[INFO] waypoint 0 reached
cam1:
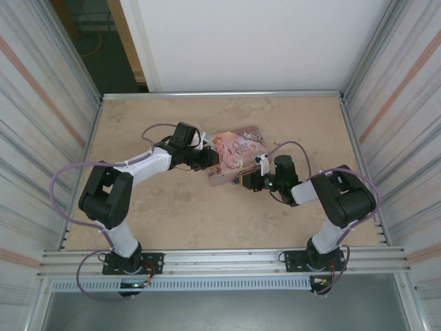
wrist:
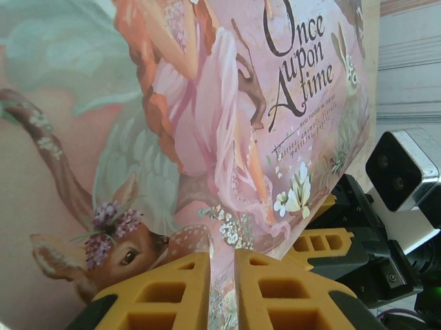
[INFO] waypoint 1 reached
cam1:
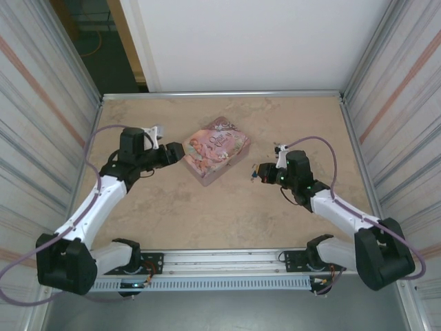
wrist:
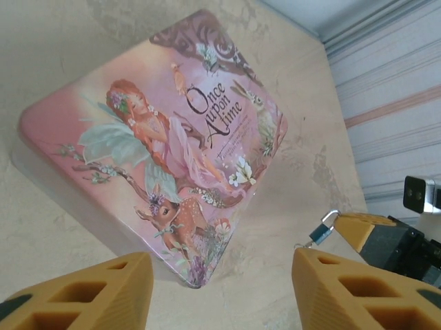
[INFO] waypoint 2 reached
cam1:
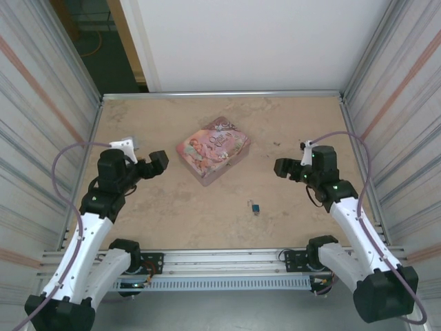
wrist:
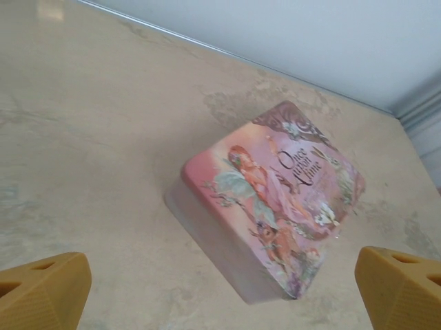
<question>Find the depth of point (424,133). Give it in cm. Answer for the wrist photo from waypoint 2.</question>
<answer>80.3</answer>
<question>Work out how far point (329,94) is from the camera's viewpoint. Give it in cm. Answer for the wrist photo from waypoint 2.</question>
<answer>69.1</answer>
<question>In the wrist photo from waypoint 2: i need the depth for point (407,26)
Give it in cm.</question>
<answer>64.4</answer>
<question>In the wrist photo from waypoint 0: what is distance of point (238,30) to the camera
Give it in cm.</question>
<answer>10.6</answer>
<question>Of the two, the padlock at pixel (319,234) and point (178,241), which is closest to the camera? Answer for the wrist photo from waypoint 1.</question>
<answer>point (178,241)</answer>
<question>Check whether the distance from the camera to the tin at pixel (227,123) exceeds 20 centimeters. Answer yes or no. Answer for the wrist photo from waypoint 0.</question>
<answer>No</answer>
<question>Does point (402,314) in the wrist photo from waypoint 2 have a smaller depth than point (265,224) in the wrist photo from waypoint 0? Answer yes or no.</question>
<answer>Yes</answer>
